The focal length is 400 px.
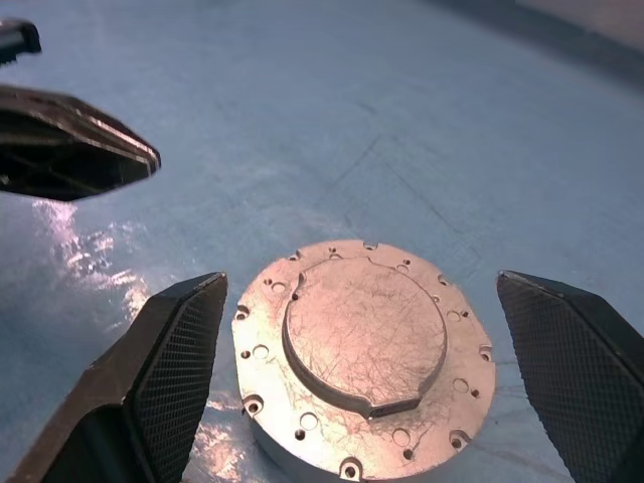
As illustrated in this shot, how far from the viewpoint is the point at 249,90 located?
1.046 feet

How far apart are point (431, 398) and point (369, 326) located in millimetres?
31

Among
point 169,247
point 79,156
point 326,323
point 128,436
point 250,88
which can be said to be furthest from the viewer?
point 250,88

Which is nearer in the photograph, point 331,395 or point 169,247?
point 331,395

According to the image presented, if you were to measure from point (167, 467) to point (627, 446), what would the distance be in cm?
7.6

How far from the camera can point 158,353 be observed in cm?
6.7

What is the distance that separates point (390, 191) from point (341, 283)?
0.12 meters

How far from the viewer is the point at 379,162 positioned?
0.27 m

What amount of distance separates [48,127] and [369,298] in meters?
0.11

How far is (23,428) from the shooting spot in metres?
0.15

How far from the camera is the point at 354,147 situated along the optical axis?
0.918 ft

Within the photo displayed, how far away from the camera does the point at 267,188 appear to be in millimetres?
249

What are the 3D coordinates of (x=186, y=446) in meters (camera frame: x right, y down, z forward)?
(-0.025, 0.040, 0.077)

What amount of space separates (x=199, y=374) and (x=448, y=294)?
0.11 meters

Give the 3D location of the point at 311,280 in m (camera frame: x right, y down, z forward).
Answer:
(-0.002, 0.014, 0.152)

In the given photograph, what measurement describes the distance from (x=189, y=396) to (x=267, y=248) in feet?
0.46

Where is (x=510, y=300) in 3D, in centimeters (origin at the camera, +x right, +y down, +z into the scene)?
(4.6, 1.4, 9.5)

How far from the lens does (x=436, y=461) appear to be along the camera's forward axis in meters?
0.12

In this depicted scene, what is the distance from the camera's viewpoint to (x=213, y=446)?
0.494 ft

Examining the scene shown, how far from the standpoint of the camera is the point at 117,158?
11.7 centimetres

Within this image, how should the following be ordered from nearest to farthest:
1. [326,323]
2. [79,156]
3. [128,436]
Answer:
[128,436]
[79,156]
[326,323]

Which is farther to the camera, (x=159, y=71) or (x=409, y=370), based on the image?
(x=159, y=71)
